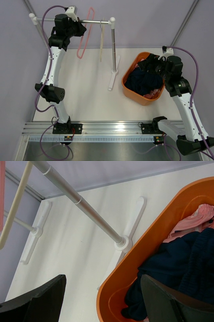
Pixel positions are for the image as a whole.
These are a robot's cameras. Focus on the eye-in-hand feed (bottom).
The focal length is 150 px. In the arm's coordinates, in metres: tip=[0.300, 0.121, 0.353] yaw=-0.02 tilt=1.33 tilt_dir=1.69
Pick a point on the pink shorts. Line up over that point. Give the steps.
Pink shorts: pixel (197, 220)
Going straight down, the gripper lands at: (163, 308)
Gap right in the picture ≈ 0.121 m
Gap up in the picture ≈ 0.179 m
Picture right, in the arm's axes = (cos(yaw), sin(yaw)) = (cos(-0.02), sin(-0.02)) = (1.000, -0.020)
Picture up, in the arm's axes = (-sin(yaw), cos(yaw)) = (0.020, 1.000)
Move = gap right × picture right + gap up × picture up = 0.121 × (1.000, -0.020) + 0.179 × (0.020, 1.000) = (0.125, 0.177) m
New position = tip + move = (0.300, 0.121) + (0.125, 0.177) = (0.425, 0.298) m
Length of the move = √(0.125² + 0.177²) = 0.217 m
Already lined up (within 0.02 m)? 0.217 ≥ 0.02, so no
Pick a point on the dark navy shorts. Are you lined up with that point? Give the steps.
Dark navy shorts: pixel (191, 263)
Going straight down, the gripper lands at: (163, 308)
Gap right in the picture ≈ 0.083 m
Gap up in the picture ≈ 0.043 m
Picture right, in the arm's axes = (cos(yaw), sin(yaw)) = (cos(-0.02), sin(-0.02)) = (1.000, -0.020)
Picture up, in the arm's axes = (-sin(yaw), cos(yaw)) = (0.020, 1.000)
Move = gap right × picture right + gap up × picture up = 0.083 × (1.000, -0.020) + 0.043 × (0.020, 1.000) = (0.084, 0.041) m
New position = tip + move = (0.300, 0.121) + (0.084, 0.041) = (0.384, 0.162) m
Length of the move = √(0.084² + 0.041²) = 0.093 m
Lined up (within 0.02 m)? 0.093 ≥ 0.02, so no
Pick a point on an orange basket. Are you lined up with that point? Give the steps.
Orange basket: pixel (162, 232)
Going straight down, the gripper lands at: (163, 308)
Gap right in the picture ≈ 0.042 m
Gap up in the picture ≈ 0.162 m
Picture right, in the arm's axes = (cos(yaw), sin(yaw)) = (cos(-0.02), sin(-0.02)) = (1.000, -0.020)
Picture up, in the arm's axes = (-sin(yaw), cos(yaw)) = (0.020, 1.000)
Move = gap right × picture right + gap up × picture up = 0.042 × (1.000, -0.020) + 0.162 × (0.020, 1.000) = (0.045, 0.161) m
New position = tip + move = (0.300, 0.121) + (0.045, 0.161) = (0.345, 0.282) m
Length of the move = √(0.045² + 0.161²) = 0.167 m
Lined up (within 0.02 m)? 0.167 ≥ 0.02, so no
